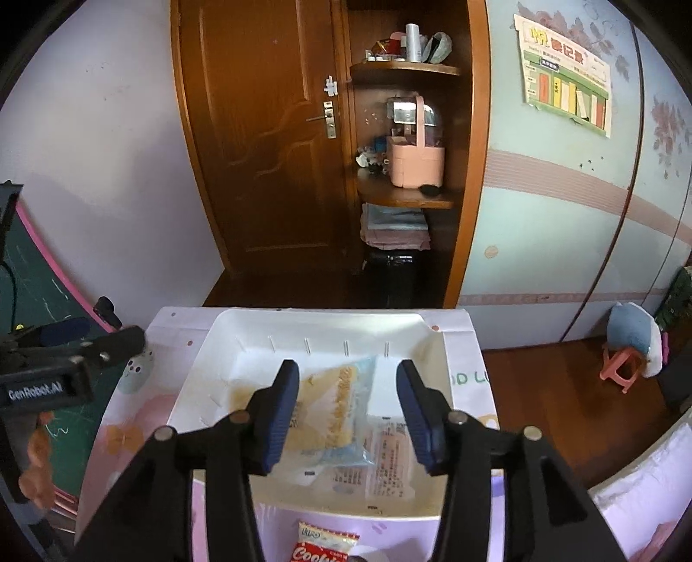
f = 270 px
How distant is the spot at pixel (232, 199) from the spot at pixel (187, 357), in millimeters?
1210
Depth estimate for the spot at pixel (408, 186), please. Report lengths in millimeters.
808
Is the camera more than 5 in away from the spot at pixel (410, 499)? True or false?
true
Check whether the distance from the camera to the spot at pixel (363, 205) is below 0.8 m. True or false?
false
